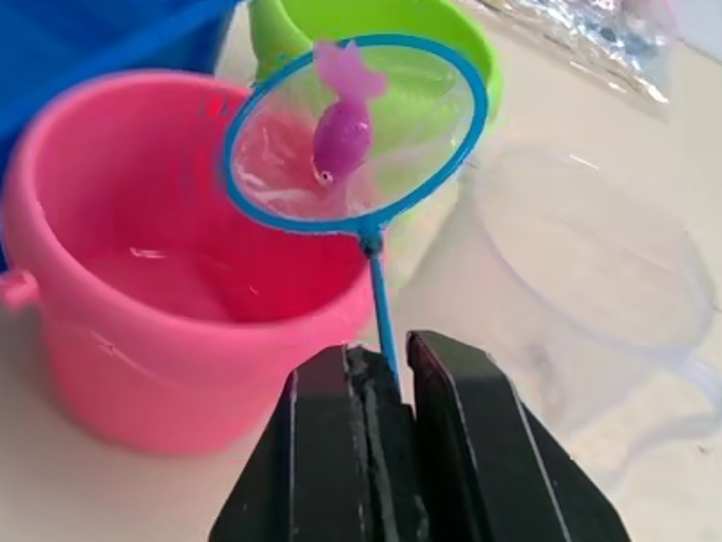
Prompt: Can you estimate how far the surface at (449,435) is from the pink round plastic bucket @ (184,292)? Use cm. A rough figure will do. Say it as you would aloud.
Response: Twenty-one centimetres.

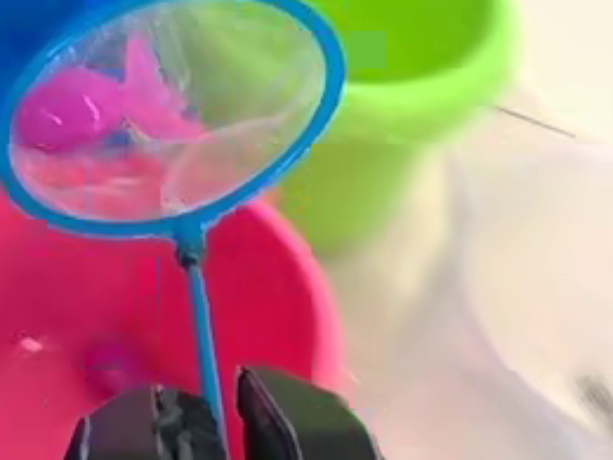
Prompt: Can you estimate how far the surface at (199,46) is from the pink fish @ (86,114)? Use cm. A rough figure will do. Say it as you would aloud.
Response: Three centimetres.

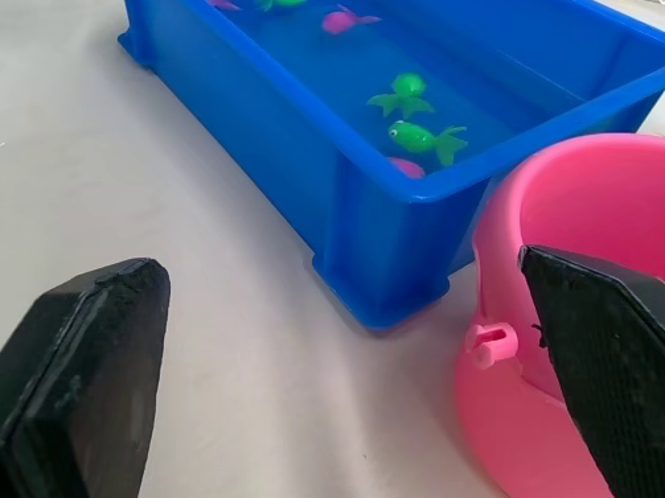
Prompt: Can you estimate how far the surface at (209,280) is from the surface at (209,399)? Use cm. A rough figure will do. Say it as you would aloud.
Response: Six centimetres.

